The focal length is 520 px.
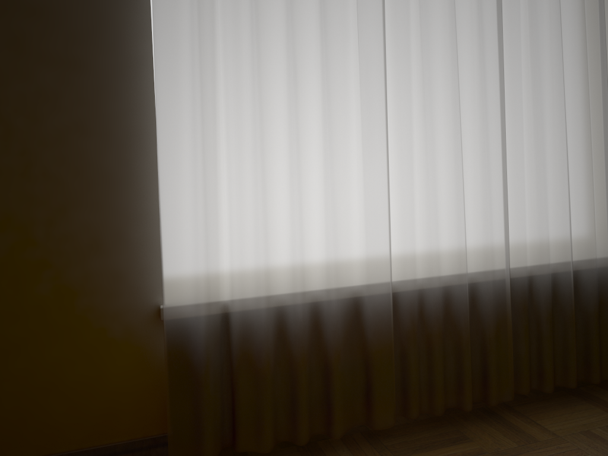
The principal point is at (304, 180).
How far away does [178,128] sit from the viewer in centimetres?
149

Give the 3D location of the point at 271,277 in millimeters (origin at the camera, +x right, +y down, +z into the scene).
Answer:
(-97, 289, 1566)

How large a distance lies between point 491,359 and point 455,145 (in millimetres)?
733

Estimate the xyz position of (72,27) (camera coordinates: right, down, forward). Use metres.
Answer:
(-0.66, -0.43, 1.48)

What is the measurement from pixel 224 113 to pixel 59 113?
46cm

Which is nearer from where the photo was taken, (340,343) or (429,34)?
(340,343)

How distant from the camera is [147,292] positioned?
1.54 metres

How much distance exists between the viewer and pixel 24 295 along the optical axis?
1444 millimetres

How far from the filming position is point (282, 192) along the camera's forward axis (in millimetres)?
1594

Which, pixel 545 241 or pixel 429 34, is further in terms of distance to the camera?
pixel 545 241

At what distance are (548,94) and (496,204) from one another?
461 millimetres

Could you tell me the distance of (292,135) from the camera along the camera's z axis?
1.56m

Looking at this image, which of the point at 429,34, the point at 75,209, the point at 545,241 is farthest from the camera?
the point at 545,241

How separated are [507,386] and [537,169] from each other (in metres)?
0.76

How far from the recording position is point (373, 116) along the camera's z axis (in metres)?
1.64

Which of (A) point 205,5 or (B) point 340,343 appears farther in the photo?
(B) point 340,343

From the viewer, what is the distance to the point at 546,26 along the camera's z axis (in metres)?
1.89

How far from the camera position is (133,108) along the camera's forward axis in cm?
153

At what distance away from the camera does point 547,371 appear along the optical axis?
185 centimetres

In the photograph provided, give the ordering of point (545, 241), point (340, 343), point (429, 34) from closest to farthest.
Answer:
point (340, 343)
point (429, 34)
point (545, 241)

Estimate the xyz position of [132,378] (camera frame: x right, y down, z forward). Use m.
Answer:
(-0.50, 0.58, 1.53)

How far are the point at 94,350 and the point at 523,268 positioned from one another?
142 centimetres

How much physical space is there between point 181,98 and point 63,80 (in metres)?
0.33
